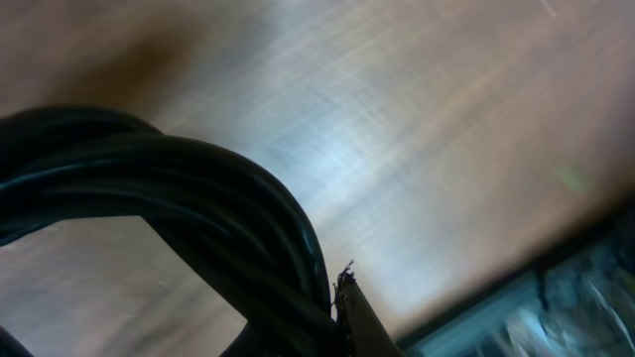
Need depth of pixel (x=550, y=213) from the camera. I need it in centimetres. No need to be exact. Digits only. 27
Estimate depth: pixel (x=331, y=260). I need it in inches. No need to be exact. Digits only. 9
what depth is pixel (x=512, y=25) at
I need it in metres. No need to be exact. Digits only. 0.17
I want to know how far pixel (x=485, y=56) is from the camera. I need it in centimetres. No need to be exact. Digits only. 17
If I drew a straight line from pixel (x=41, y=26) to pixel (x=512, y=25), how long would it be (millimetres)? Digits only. 205
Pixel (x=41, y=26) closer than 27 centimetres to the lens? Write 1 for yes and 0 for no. 1
